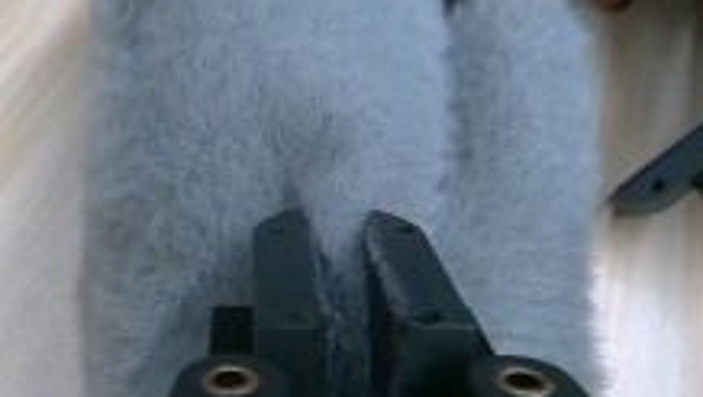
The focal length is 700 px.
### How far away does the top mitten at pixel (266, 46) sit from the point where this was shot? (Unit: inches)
5.9

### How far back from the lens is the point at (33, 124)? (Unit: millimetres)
187

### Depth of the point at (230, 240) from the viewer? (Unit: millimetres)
128

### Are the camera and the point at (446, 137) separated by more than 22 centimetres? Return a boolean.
False

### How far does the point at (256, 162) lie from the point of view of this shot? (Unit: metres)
0.135

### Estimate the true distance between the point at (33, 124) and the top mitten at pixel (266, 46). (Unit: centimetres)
8.0

